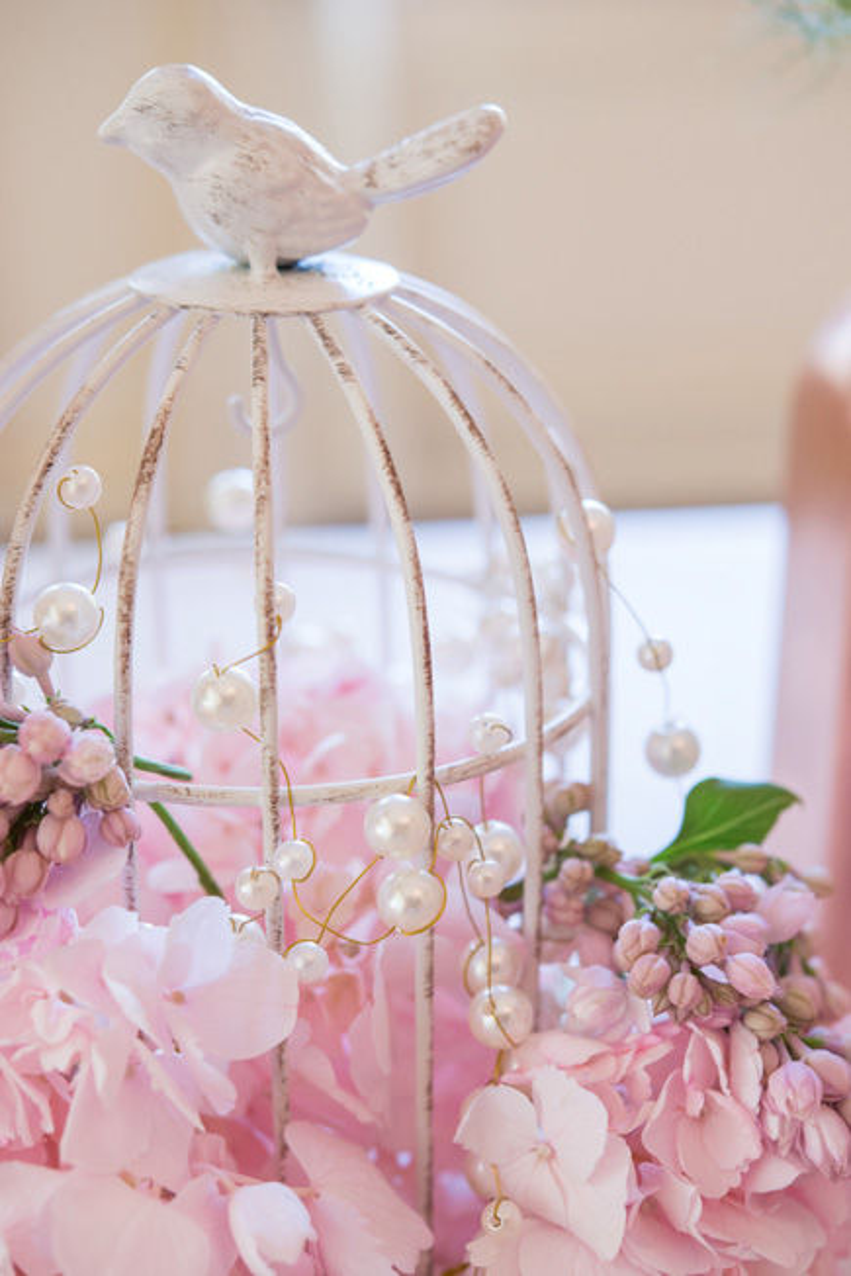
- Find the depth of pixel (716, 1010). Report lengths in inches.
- 15 inches.
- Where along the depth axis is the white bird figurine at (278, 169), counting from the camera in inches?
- 15 inches.
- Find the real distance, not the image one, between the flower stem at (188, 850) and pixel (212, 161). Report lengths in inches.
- 5 inches.
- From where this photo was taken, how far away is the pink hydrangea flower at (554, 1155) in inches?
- 15 inches.
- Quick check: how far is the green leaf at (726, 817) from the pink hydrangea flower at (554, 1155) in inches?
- 3 inches.
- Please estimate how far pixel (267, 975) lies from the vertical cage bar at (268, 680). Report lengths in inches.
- 2 inches.
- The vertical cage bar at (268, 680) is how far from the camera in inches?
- 14 inches.
